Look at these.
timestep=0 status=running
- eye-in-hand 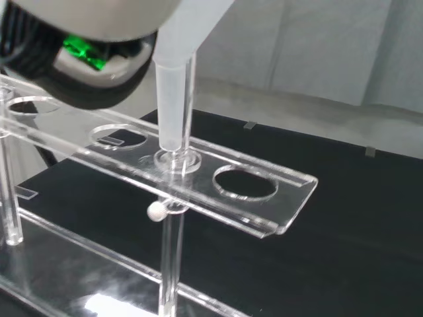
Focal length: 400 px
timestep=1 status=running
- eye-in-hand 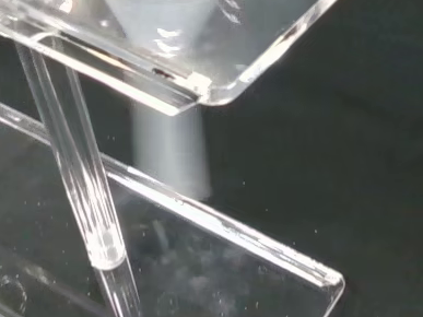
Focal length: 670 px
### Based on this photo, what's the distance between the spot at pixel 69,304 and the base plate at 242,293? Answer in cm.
7.6

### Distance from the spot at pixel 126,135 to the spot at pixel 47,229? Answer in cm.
7.4

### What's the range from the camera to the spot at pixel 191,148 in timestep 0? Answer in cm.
31.6

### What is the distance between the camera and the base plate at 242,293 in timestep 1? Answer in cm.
29.9

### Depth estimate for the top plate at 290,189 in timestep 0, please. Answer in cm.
28.1

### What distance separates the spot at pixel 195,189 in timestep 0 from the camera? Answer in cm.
26.7

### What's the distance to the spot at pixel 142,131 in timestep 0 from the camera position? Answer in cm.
33.4

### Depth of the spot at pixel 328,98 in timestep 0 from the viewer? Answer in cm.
90.6

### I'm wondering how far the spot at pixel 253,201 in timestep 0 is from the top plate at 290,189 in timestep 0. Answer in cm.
3.5

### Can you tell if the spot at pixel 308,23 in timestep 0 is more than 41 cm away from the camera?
Yes.

